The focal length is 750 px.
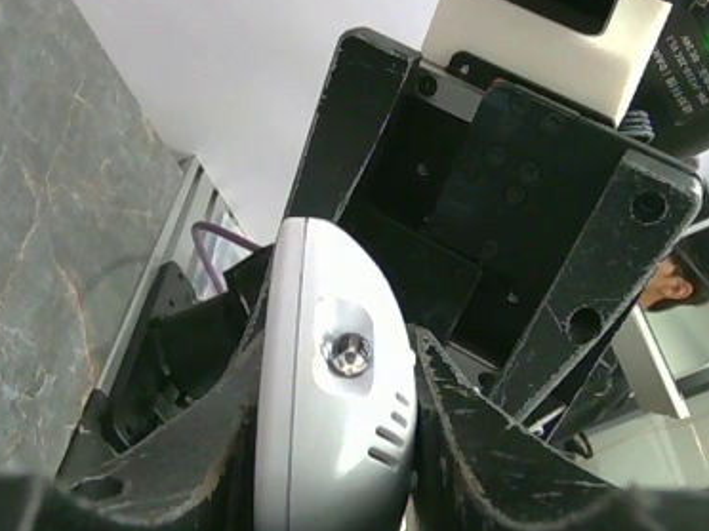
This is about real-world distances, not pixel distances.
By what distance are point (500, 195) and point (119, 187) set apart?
0.446m

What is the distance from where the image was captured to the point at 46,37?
57.0cm

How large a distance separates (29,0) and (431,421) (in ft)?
1.900

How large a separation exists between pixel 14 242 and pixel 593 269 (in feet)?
1.152

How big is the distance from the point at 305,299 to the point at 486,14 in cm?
13.4

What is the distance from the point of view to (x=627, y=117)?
246mm

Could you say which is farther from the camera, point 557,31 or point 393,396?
point 557,31

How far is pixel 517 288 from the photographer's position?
206 millimetres

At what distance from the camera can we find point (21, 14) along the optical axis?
0.547 m

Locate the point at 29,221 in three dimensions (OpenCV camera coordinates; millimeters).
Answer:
(-196, -27, 450)

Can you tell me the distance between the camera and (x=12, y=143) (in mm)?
466

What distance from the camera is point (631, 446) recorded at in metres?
4.165

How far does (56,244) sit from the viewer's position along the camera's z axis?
18.41 inches

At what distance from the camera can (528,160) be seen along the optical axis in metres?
0.195

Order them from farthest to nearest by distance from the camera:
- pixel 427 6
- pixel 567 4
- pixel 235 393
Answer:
pixel 427 6 > pixel 567 4 > pixel 235 393

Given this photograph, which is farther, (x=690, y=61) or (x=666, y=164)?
(x=690, y=61)

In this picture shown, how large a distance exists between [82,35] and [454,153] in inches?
21.19

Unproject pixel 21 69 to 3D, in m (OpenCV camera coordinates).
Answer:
(-0.231, -0.136, 0.514)

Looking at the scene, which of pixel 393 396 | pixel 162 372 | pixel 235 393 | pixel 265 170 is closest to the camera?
pixel 393 396

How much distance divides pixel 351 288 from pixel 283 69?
669 mm

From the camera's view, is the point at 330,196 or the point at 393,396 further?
the point at 330,196

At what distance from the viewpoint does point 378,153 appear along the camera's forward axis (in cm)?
20.1

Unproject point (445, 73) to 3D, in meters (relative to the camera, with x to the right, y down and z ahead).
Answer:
(0.025, -0.052, 0.202)
